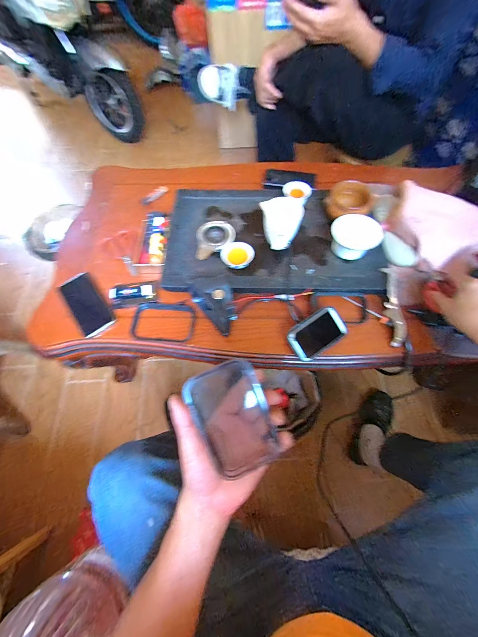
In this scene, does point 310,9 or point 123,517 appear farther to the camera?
point 310,9

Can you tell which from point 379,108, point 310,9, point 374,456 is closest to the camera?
point 310,9

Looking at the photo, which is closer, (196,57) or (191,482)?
(191,482)

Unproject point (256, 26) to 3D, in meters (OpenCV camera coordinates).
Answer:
(0.086, -1.393, 1.163)

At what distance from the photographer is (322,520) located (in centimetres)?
74.7

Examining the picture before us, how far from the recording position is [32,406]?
0.94 m

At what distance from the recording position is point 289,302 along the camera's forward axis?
54.4 centimetres

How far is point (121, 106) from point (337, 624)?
2.06m

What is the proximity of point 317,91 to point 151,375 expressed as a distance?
1.17m

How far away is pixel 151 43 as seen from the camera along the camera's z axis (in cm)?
174.3

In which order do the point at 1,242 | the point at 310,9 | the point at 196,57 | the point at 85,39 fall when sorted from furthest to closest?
the point at 196,57, the point at 1,242, the point at 85,39, the point at 310,9

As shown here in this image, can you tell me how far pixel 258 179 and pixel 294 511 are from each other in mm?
1007

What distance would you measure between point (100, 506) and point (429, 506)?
1.778 feet

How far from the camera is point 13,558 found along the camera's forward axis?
67.7cm

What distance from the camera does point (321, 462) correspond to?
0.83 m

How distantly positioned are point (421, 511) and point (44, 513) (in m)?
1.06

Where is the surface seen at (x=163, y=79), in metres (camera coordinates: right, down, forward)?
(-0.542, -1.717, 1.749)

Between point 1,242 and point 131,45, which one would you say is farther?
point 131,45

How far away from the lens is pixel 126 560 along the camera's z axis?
1.167ft

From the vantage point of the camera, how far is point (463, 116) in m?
1.07

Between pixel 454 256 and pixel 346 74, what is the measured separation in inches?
26.58

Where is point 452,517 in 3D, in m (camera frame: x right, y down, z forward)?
(0.344, 0.321, 0.394)

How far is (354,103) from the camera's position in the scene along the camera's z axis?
0.81 meters
